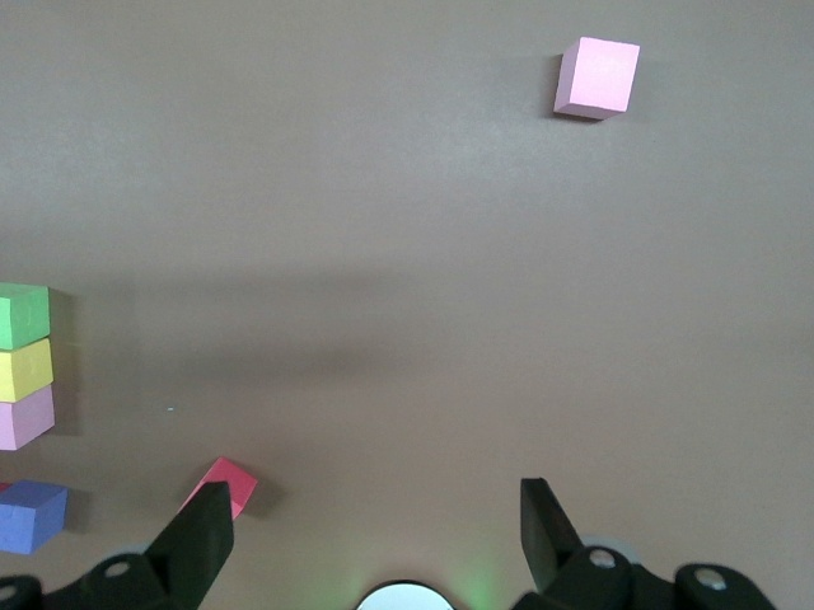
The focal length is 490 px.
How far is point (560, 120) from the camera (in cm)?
54.5
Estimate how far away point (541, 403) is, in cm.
61.8
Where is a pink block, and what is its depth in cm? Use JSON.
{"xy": [598, 69], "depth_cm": 48.1}
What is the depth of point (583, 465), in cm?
63.7
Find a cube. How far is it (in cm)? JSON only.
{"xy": [242, 482], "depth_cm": 62.4}
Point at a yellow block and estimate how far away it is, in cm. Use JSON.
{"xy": [27, 371], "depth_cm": 57.5}
